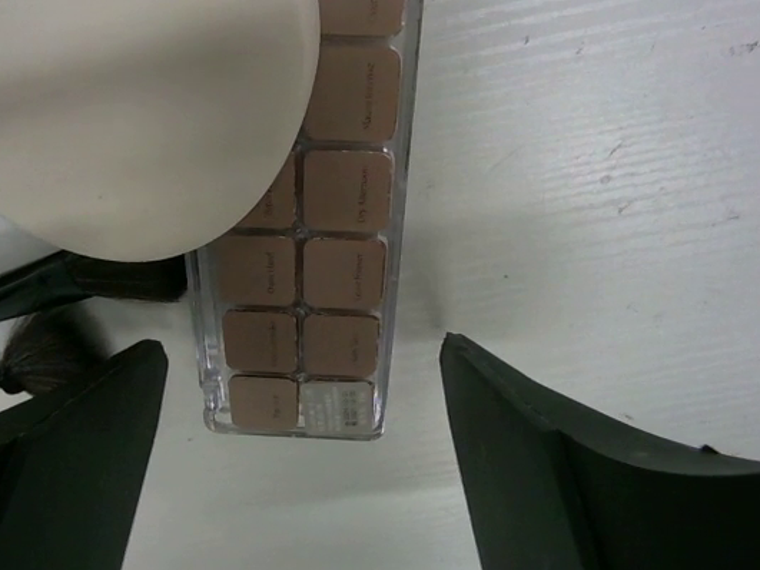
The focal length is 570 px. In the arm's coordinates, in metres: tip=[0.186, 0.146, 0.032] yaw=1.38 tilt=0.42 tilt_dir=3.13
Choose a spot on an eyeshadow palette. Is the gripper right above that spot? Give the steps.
Eyeshadow palette: pixel (341, 215)
Spot straight below the gripper: (302, 349)
Error right in the picture ~ 0.011 m
Error up in the picture ~ 0.040 m
Picture right, in the arm's axes = (cos(yaw), sin(yaw)) = (cos(1.38), sin(1.38)) = (0.190, 0.982)
Picture up, in the arm's axes = (-sin(yaw), cos(yaw)) = (-0.982, 0.190)
Move = error right * picture right + error up * picture up = 0.011 * (0.190, 0.982) + 0.040 * (-0.982, 0.190) = (-0.037, 0.018) m
Goal = tip + move = (0.186, 0.146) + (-0.037, 0.018) = (0.149, 0.164) m
Distance to move = sqrt((-0.037)**2 + 0.018**2) = 0.041 m
Lined up (within 0.02 m)? 0.041 >= 0.02, so no
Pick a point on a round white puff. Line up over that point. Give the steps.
Round white puff: pixel (105, 72)
Spot straight below the gripper: (302, 349)
Error right in the picture ~ -0.033 m
Error up in the picture ~ 0.072 m
Picture right, in the arm's axes = (cos(yaw), sin(yaw)) = (cos(1.38), sin(1.38)) = (0.190, 0.982)
Picture up, in the arm's axes = (-sin(yaw), cos(yaw)) = (-0.982, 0.190)
Move = error right * picture right + error up * picture up = -0.033 * (0.190, 0.982) + 0.072 * (-0.982, 0.190) = (-0.077, -0.019) m
Goal = tip + move = (0.186, 0.146) + (-0.077, -0.019) = (0.109, 0.127) m
Distance to move = sqrt((-0.077)**2 + (-0.019)**2) = 0.079 m
Lined up before the move (within 0.02 m)? 0.079 >= 0.02, so no
